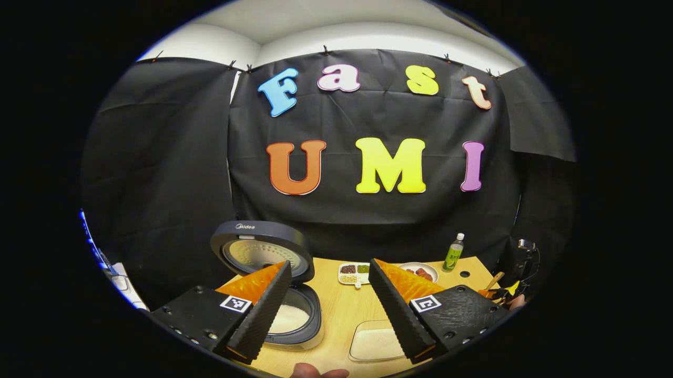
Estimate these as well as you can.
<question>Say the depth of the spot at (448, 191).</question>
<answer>0.673 metres.</answer>
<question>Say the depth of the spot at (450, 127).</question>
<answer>0.625 metres.</answer>
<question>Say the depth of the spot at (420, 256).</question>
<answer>0.765 metres.</answer>
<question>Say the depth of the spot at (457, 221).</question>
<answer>0.676 metres.</answer>
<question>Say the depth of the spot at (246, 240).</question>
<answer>0.266 metres.</answer>
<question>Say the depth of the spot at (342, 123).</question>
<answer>0.747 metres.</answer>
